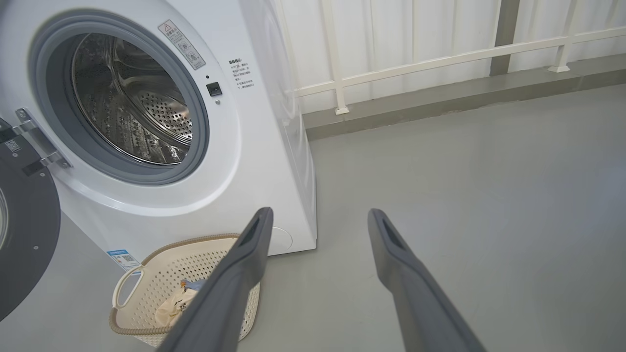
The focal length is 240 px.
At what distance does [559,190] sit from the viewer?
23.45 inches

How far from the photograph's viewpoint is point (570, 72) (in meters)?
1.027

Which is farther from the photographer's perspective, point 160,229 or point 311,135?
point 311,135

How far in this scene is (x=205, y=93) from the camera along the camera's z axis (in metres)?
0.427

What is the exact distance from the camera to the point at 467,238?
55.8cm

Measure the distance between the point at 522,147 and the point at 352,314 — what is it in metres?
0.774

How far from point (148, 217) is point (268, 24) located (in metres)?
0.512

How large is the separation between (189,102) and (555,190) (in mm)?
893

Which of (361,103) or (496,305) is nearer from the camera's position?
(496,305)

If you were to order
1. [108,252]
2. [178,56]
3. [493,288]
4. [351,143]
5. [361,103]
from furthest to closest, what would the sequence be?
[361,103] → [351,143] → [108,252] → [493,288] → [178,56]

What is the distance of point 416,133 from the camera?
102.1cm

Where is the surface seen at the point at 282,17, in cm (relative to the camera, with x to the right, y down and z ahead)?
(-11.9, -66.5, 100.5)

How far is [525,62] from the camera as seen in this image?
114.9 centimetres

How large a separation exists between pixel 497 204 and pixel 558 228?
0.130 m

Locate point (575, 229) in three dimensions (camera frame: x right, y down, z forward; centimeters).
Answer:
(59.1, 12.2, 50.3)

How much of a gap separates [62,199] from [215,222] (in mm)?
356

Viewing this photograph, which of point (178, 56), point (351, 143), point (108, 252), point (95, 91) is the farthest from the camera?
point (351, 143)

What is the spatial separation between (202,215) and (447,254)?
56.9 cm

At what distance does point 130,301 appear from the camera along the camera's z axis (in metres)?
0.515

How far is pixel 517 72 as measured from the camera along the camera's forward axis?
3.824 ft

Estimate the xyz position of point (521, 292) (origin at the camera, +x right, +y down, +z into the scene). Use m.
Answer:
(0.400, 0.223, 0.436)

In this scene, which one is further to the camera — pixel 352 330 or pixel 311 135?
pixel 311 135

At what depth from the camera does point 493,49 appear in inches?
43.09
